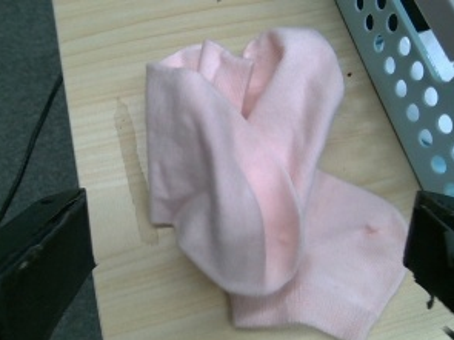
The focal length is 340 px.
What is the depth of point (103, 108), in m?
0.199
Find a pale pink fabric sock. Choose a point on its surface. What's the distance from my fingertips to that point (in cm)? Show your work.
Where the fingertips would meet: pixel (245, 206), depth ~ 11.4 cm
Pale pink fabric sock: pixel (293, 237), depth ~ 16.2 cm
Forward = object depth - fingertip depth = 16.2 - 11.4 = 4.8 cm
Right of the fingertips ~ 2.7 cm
Down from the fingertips ~ 1.8 cm
Distance = sqrt(forward**2 + right**2 + down**2) = sqrt(4.8**2 + 2.7**2 + 1.8**2) = 5.8 cm
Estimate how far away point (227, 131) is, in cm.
16.4
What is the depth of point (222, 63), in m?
0.196
